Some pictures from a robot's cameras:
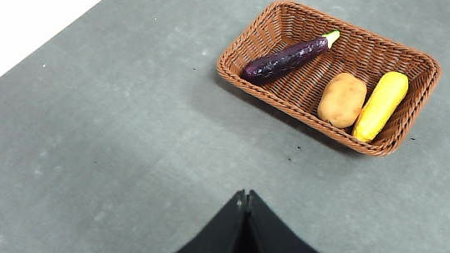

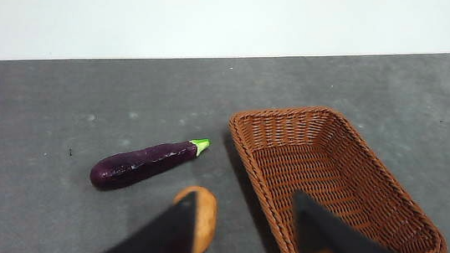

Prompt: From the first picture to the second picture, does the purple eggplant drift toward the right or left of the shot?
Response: Left.

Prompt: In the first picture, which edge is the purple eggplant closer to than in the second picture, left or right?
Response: Right.

